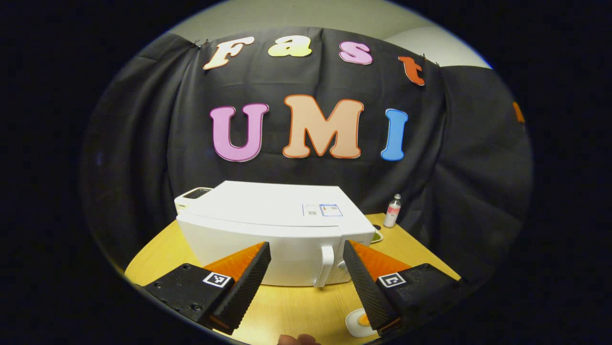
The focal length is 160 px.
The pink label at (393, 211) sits 582 millimeters from the camera.
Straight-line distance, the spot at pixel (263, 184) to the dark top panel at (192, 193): 355 millimeters.
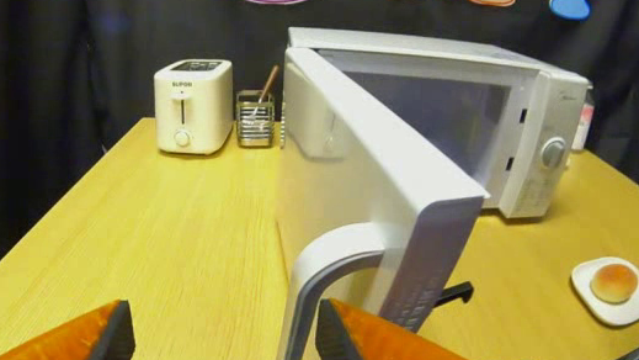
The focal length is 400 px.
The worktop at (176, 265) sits 405 millimeters from the camera.
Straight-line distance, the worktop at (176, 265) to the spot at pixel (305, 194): 181 millimeters.
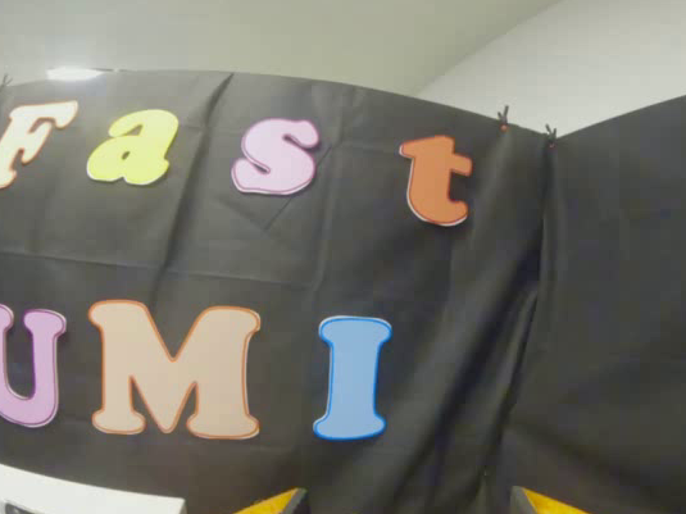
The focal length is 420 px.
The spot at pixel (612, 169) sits 854 millimeters from the camera.
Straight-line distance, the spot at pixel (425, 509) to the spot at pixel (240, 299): 736 millimeters.
